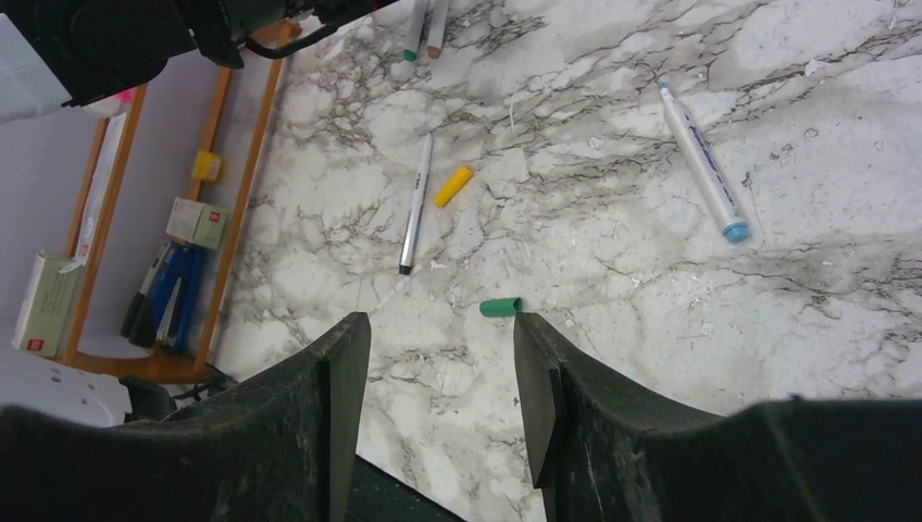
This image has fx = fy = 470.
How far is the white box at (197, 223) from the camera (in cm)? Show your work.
Physical size ~ 5.8 cm
Edge pixels: (192, 244), (203, 202)
Apparent size = sqrt((203 - 192)**2 + (244 - 202)**2) = 43 px
Depth = focal length * physical size / apparent size = 470 * 5.8 / 43 = 63.4 cm
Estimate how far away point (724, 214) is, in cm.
25.2
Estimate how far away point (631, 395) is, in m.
0.081
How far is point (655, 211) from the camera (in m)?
0.286
